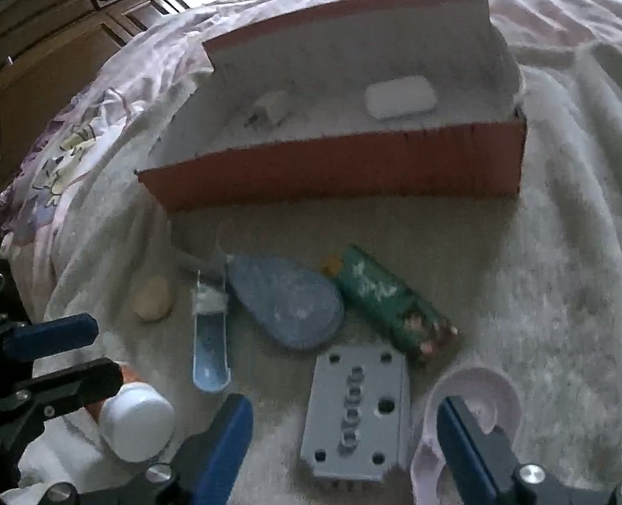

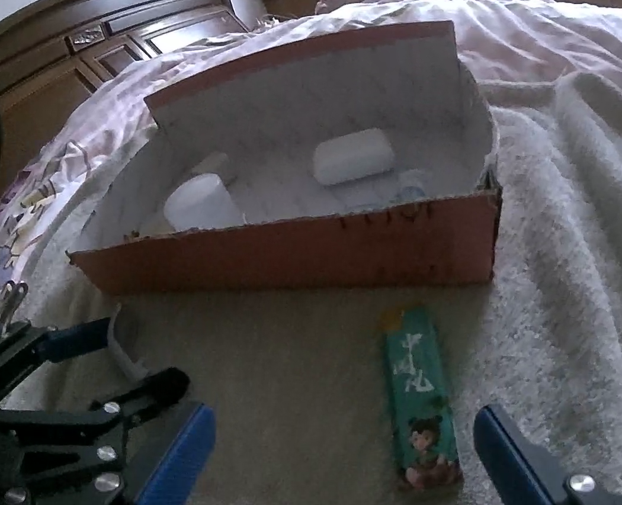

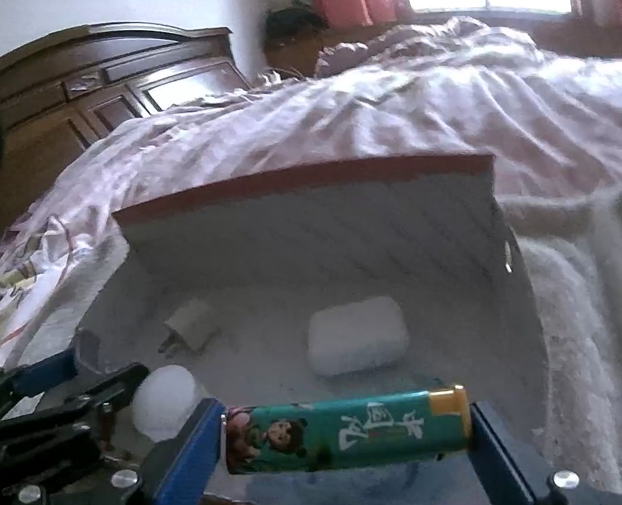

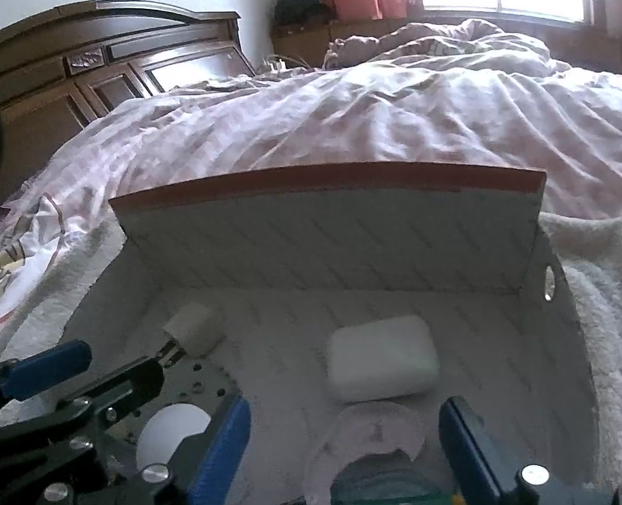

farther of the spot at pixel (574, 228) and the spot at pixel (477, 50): The spot at pixel (477, 50)
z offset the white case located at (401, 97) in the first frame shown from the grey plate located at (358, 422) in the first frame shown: 125 millimeters
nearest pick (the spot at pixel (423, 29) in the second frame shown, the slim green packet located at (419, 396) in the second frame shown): The slim green packet located at (419, 396) in the second frame shown
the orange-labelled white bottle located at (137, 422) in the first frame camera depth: 152 millimeters
